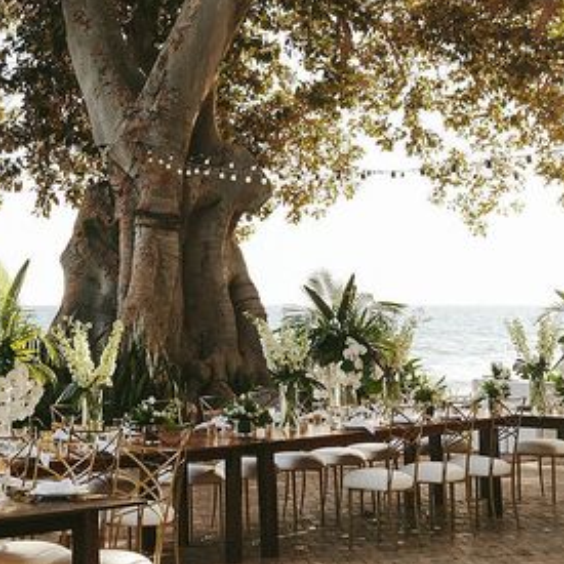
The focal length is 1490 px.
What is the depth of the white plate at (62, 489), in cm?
690.4
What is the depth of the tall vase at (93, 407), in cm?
943.8
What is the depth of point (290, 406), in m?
10.844
